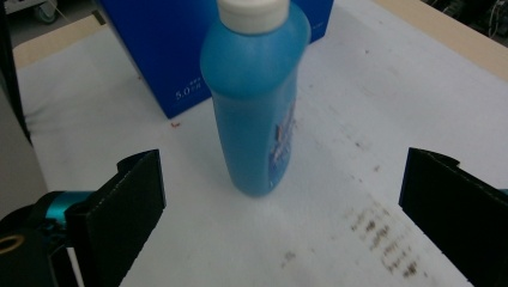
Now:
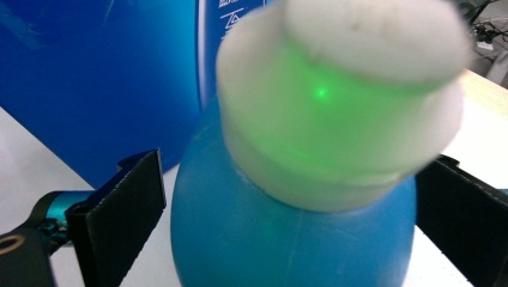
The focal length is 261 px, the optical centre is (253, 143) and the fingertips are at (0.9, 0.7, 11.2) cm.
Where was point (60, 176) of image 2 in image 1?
[144, 99]
